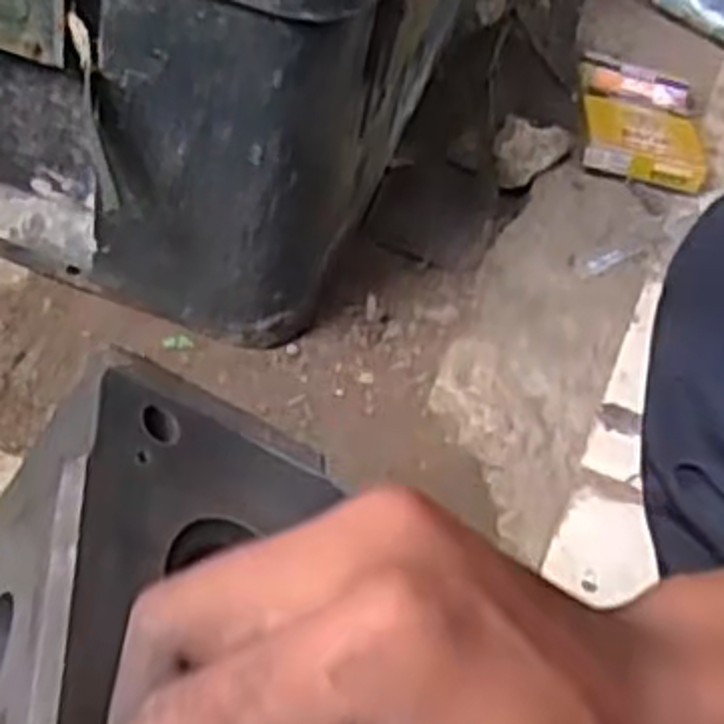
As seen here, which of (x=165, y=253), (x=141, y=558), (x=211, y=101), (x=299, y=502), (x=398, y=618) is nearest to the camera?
(x=398, y=618)

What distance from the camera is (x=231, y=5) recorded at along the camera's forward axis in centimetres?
45.0

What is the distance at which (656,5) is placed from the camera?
2.879 feet

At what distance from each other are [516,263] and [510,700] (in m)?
0.437

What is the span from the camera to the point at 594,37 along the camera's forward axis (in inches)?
33.19

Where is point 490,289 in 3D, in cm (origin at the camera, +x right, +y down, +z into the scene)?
(6.5, -3.8, 63.8)

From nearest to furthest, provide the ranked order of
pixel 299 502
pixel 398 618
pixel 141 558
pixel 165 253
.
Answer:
1. pixel 398 618
2. pixel 141 558
3. pixel 299 502
4. pixel 165 253

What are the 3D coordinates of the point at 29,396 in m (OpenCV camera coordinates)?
(-0.154, 0.016, 0.552)

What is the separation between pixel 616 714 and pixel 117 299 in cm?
40.3

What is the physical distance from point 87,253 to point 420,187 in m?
0.214

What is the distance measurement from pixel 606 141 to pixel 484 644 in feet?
1.696

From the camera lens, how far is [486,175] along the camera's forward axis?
28.23 inches

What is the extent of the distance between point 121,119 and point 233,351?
0.450 feet

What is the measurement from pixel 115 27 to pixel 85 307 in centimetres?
16.9

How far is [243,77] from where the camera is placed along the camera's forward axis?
0.479 meters

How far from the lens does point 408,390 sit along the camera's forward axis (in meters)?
0.593

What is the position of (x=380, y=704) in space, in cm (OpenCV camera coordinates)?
(0.3, 6.2, 23.2)

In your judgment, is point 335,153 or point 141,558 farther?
point 335,153

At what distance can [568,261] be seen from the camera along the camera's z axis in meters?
0.671

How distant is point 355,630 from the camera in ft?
0.769

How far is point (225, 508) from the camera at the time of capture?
345 millimetres

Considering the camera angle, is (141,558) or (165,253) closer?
(141,558)

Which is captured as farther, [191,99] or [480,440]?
[480,440]
